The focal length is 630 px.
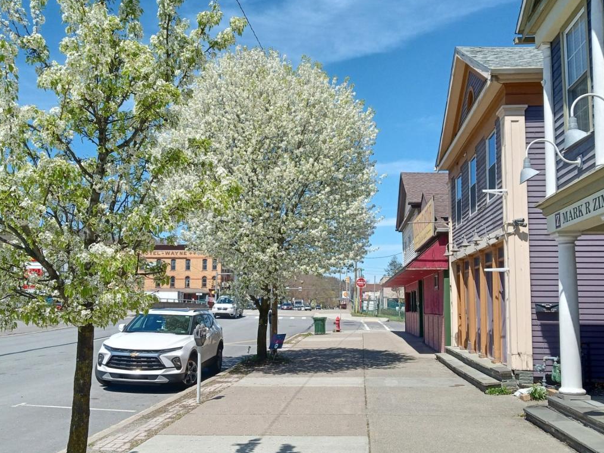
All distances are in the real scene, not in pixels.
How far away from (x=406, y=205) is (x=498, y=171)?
72.1ft

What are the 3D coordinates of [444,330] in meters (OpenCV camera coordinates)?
(4.26, 3.12, 18.96)

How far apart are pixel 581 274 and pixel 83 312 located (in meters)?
9.55

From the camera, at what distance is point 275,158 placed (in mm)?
15832

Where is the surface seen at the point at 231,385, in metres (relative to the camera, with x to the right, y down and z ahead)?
(-1.48, 3.33, 13.08)

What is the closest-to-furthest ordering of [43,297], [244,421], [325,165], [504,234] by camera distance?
[43,297] < [244,421] < [504,234] < [325,165]

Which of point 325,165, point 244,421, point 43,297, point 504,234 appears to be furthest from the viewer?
point 325,165

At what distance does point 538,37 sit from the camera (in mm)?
10003

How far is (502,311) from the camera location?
12.7 metres

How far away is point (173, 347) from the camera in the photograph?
40.5ft

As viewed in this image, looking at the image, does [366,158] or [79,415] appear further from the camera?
[366,158]

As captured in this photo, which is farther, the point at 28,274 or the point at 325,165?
the point at 325,165

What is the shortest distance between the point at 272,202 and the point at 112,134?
10.5 meters

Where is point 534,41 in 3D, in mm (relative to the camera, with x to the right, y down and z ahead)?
(3809, -3028, 10565)

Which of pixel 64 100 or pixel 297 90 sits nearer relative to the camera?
pixel 64 100

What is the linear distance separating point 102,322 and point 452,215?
15.4m

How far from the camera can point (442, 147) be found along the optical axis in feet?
60.7

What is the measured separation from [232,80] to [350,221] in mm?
4719

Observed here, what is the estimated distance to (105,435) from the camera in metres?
8.24

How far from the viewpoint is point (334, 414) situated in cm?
964

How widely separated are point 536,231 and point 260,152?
22.5 ft

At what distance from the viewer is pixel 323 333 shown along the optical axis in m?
32.9

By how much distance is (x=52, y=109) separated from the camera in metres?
4.66
